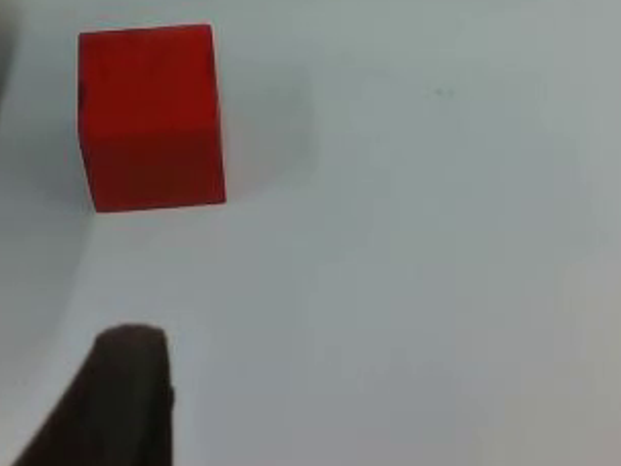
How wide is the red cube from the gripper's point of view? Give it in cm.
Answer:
4.8 cm
